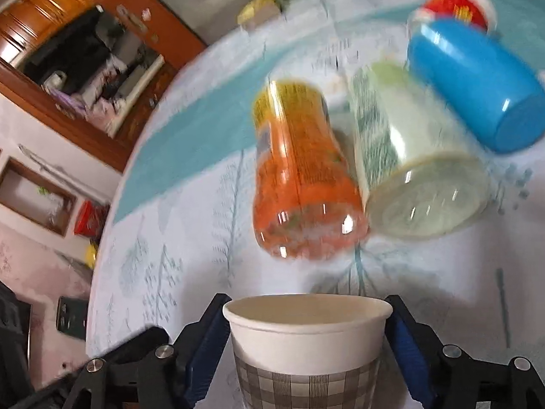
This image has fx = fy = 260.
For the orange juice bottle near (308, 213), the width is 66 mm.
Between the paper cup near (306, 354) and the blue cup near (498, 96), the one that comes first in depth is the paper cup.
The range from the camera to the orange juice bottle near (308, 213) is 151 mm.
